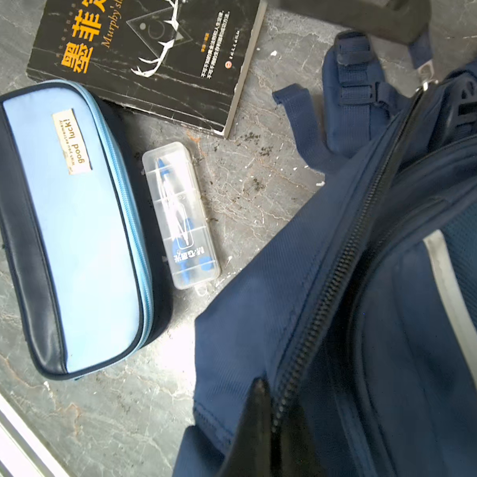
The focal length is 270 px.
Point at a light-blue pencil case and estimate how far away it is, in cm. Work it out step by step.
Pixel: (73, 230)
Endpoints: (40, 82), (112, 364)
Span in pixels = sqrt((112 - 40)^2 + (364 - 82)^2) = 291 px
Real span ≈ 23.3 cm
Depth = focal length * real span / span in pixels = 270 * 23.3 / 291 = 21.6 cm
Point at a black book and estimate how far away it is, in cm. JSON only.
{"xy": [150, 54], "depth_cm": 25.8}
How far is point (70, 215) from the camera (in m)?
0.229
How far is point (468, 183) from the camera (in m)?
0.127
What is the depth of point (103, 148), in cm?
23.2
